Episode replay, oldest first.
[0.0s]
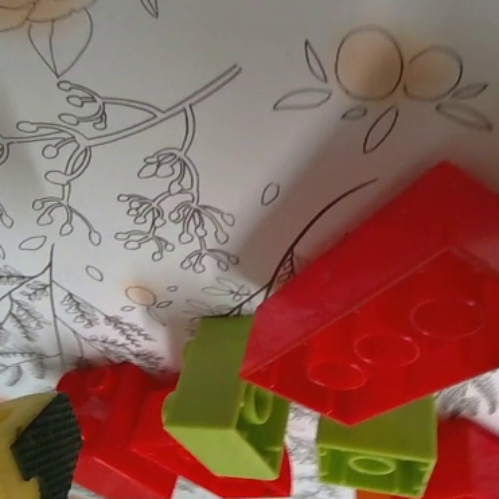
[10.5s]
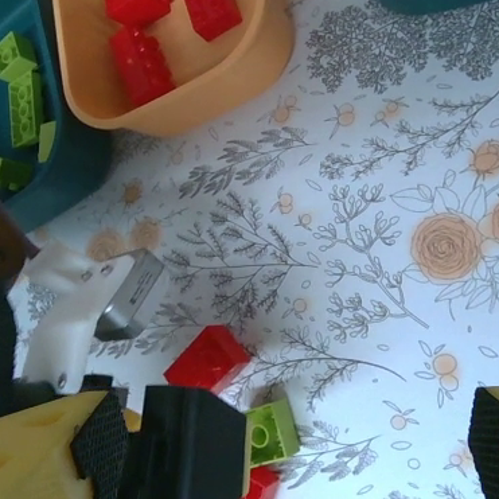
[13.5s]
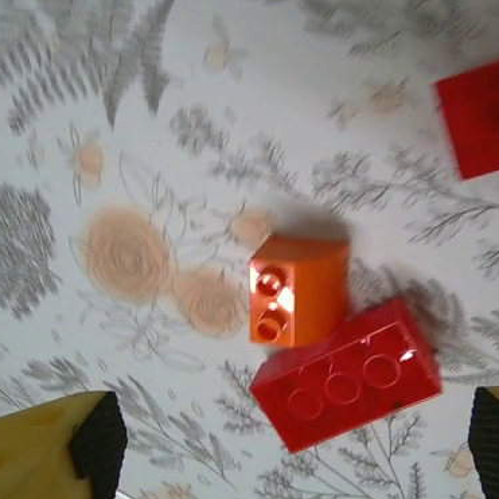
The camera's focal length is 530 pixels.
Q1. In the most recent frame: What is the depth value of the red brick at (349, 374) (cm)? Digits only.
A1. 18.7

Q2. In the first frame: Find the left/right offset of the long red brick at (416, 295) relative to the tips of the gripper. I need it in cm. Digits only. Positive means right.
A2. 1.9

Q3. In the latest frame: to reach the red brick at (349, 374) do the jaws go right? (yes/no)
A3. yes

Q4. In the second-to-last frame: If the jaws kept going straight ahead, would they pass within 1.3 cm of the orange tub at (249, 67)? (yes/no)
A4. no

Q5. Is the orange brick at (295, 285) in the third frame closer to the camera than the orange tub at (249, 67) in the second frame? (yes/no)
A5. yes

